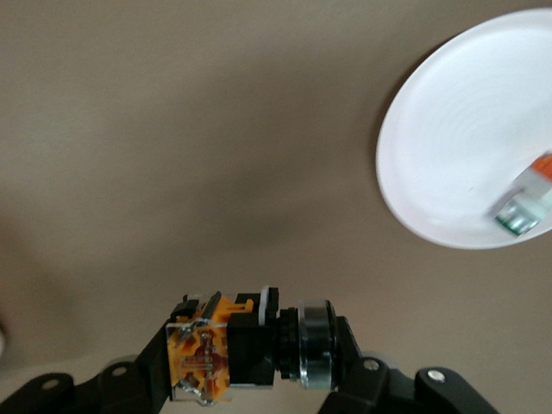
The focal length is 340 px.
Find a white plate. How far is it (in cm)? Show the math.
Pixel: (467, 125)
Endpoints: (464, 32), (464, 247)
Apparent span = 247 - 32 = 215 px
Real span: about 17.9 cm
Depth = focal length * real span / apparent span = 340 * 17.9 / 215 = 28.3 cm
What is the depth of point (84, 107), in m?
0.292
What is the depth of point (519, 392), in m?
0.410
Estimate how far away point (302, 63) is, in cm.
26.0
